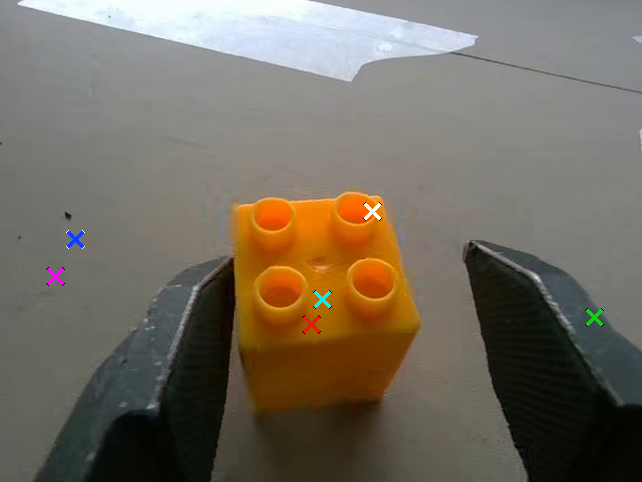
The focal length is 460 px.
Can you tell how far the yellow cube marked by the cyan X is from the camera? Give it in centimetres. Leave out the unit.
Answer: 8.4
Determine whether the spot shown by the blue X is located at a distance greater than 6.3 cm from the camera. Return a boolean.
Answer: True
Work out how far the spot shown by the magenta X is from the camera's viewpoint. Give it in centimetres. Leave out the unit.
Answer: 12.1
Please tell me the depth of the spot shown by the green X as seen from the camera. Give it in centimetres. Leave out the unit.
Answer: 6.7
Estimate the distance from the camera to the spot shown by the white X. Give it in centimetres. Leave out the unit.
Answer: 9.6
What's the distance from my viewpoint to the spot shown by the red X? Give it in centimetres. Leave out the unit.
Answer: 8.1
